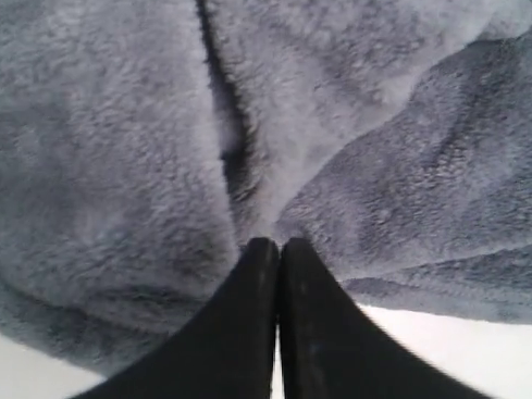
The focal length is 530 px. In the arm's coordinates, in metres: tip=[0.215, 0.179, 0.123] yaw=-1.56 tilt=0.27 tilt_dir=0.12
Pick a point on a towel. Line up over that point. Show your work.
Towel: pixel (285, 91)
Where the gripper would land: (278, 225)
Offset right in the picture ≈ 0.001 m
Offset up in the picture ≈ 0.049 m
Picture right, in the arm's axes = (cos(yaw), sin(yaw)) = (cos(-1.56), sin(-1.56)) = (0.011, -1.000)
Picture up, in the arm's axes = (-sin(yaw), cos(yaw)) = (1.000, 0.011)
Move = offset right × picture right + offset up × picture up = 0.001 × (0.011, -1.000) + 0.049 × (1.000, 0.011) = (0.049, 0.000) m
Goal = tip + move = (0.215, 0.179) + (0.049, 0.000) = (0.264, 0.179) m
Length of the move = √(0.049² + 0.000²) = 0.049 m
Lined up before moving (within 0.02 m)? 0.049 ≥ 0.02, so no
